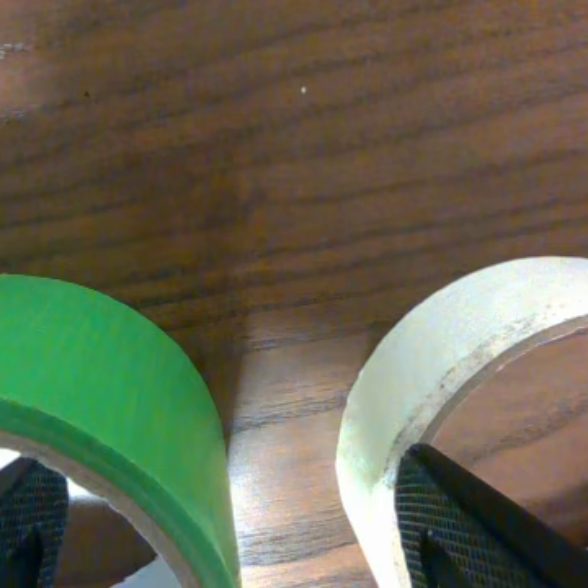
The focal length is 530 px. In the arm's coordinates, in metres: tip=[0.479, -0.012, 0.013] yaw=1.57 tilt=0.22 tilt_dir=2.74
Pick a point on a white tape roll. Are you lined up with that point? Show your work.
White tape roll: pixel (521, 302)
Spot straight below the gripper: (227, 486)
Offset right in the image ≈ 0.055 m
Offset up in the image ≈ 0.032 m
Image right, in the arm's axes = (cos(yaw), sin(yaw)) = (cos(1.57), sin(1.57)) = (0.001, 1.000)
Image up, in the arm's axes = (-sin(yaw), cos(yaw)) = (-1.000, 0.001)
Move = offset right × image right + offset up × image up = 0.055 × (0.001, 1.000) + 0.032 × (-1.000, 0.001) = (-0.032, 0.055) m
Goal = tip + move = (0.479, -0.012) + (-0.032, 0.055) = (0.447, 0.043) m
Distance to move = √((-0.032)² + 0.055²) = 0.064 m
Lined up (within 0.02 m)? 0.064 ≥ 0.02, so no
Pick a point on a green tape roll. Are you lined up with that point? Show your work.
Green tape roll: pixel (13, 361)
Spot straight below the gripper: (227, 486)
Offset right in the image ≈ -0.030 m
Offset up in the image ≈ 0.031 m
Image right, in the arm's axes = (cos(yaw), sin(yaw)) = (cos(1.57), sin(1.57)) = (0.001, 1.000)
Image up, in the arm's axes = (-sin(yaw), cos(yaw)) = (-1.000, 0.001)
Move = offset right × image right + offset up × image up = -0.030 × (0.001, 1.000) + 0.031 × (-1.000, 0.001) = (-0.031, -0.030) m
Goal = tip + move = (0.479, -0.012) + (-0.031, -0.030) = (0.448, -0.042) m
Distance to move = √((-0.031)² + (-0.030)²) = 0.043 m
Lined up (within 0.02 m)? 0.043 ≥ 0.02, so no
